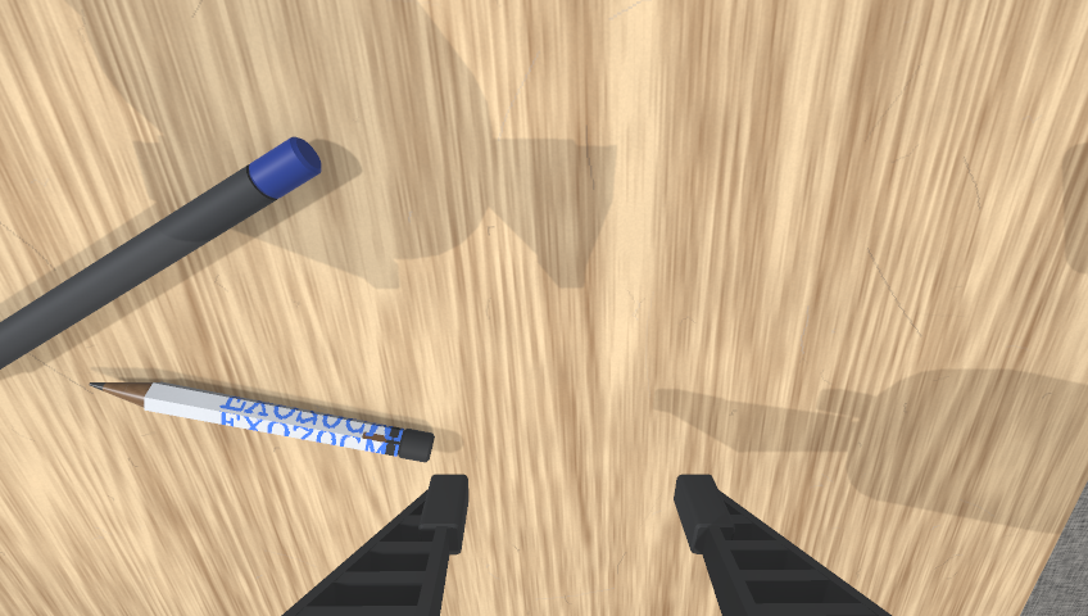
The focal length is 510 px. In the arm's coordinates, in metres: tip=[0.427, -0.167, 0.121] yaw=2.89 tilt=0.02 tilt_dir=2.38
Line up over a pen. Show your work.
Pen: at (159, 247)
Going straight down, the gripper lands at: (556, 359)
Gap right in the picture ≈ -0.106 m
Gap up in the picture ≈ 0.040 m
Picture right, in the arm's axes = (cos(yaw), sin(yaw)) = (cos(2.89), sin(2.89)) = (-0.969, 0.249)
Picture up, in the arm's axes = (-sin(yaw), cos(yaw)) = (-0.249, -0.969)
Move = gap right · picture right + gap up · picture up = -0.106 · (-0.969, 0.249) + 0.040 · (-0.249, -0.969) = (0.093, -0.065) m
Target = tip + move = (0.427, -0.167) + (0.093, -0.065) = (0.520, -0.232) m
Distance to move = √(0.093² + (-0.065)²) = 0.113 m
Lined up before the move (within 0.02 m)? 0.113 ≥ 0.02, so no
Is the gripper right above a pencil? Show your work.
Pencil: at (273, 419)
Going straight down, the gripper lands at: (556, 359)
Gap right in the picture ≈ -0.089 m
Gap up in the picture ≈ -0.017 m
Picture right, in the arm's axes = (cos(yaw), sin(yaw)) = (cos(2.89), sin(2.89)) = (-0.969, 0.249)
Picture up, in the arm's axes = (-sin(yaw), cos(yaw)) = (-0.249, -0.969)
Move = gap right · picture right + gap up · picture up = -0.089 · (-0.969, 0.249) + (-0.017) · (-0.249, -0.969) = (0.090, -0.006) m
Target = tip + move = (0.427, -0.167) + (0.090, -0.006) = (0.517, -0.173) m
Distance to move = √(0.090² + (-0.006)²) = 0.090 m
Lined up (within 0.02 m)? 0.090 ≥ 0.02, so no
